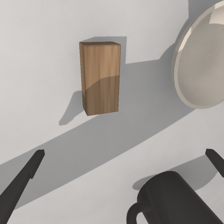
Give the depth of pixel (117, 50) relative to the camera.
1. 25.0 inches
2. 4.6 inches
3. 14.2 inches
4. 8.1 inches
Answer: 2. 4.6 inches
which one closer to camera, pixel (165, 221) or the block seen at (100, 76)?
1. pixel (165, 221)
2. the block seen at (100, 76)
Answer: 2. the block seen at (100, 76)
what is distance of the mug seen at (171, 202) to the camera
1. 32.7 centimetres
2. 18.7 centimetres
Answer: 2. 18.7 centimetres
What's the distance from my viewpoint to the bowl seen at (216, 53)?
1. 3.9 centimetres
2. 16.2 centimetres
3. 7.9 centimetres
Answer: 2. 16.2 centimetres
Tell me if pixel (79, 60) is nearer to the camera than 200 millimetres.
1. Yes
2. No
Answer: 1. Yes
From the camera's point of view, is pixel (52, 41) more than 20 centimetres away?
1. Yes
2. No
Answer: 2. No
